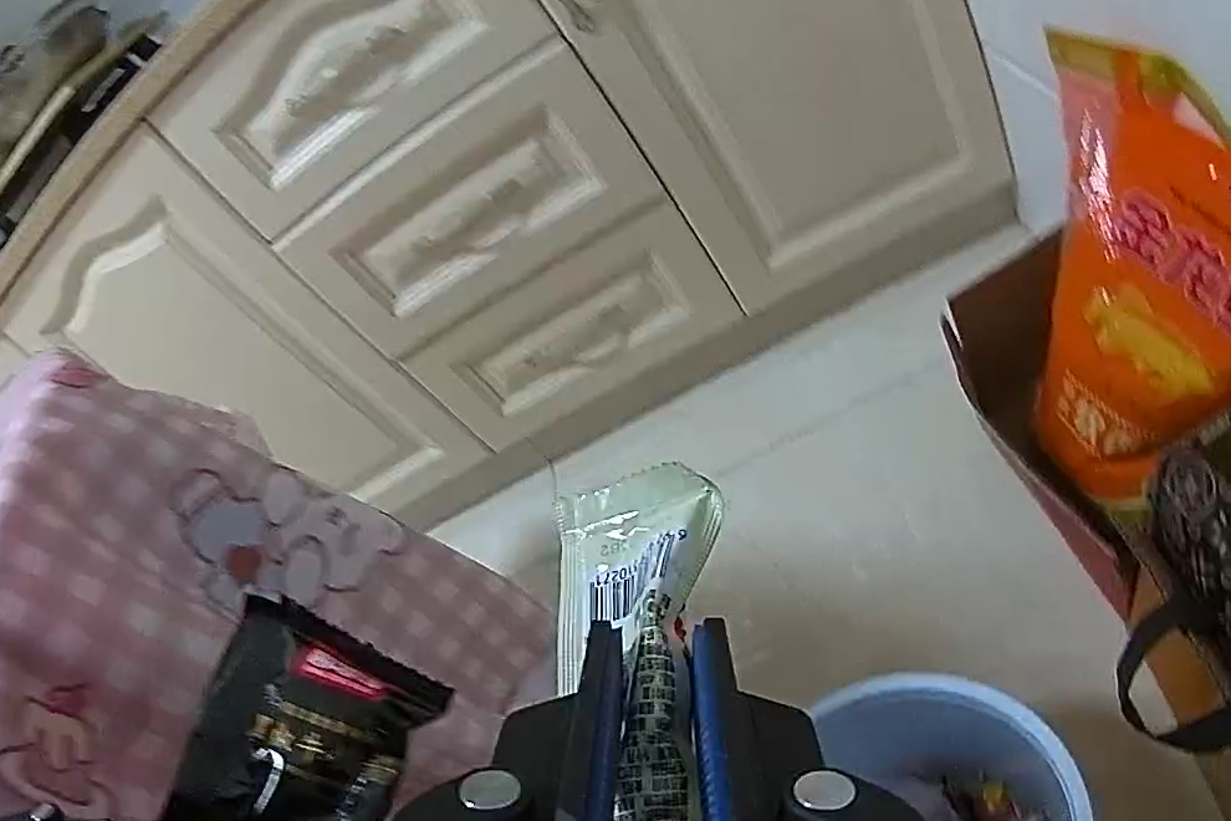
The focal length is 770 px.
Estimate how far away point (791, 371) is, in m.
1.017
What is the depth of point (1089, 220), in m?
0.530
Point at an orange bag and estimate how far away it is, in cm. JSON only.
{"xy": [1194, 281], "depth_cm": 46.0}
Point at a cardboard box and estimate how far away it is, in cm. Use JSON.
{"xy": [1000, 321], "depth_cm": 72.0}
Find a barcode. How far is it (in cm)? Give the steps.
Location: (621, 585)
Edge pixels: (590, 619), (663, 532)
Apparent span = √((663 - 590)² + (619 - 532)²) = 114 px
Physical span ≈ 2.0 cm
Distance = focal length × physical span / apparent span = 770 × 2.0 / 114 = 13.5 cm
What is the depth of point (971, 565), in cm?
75.7
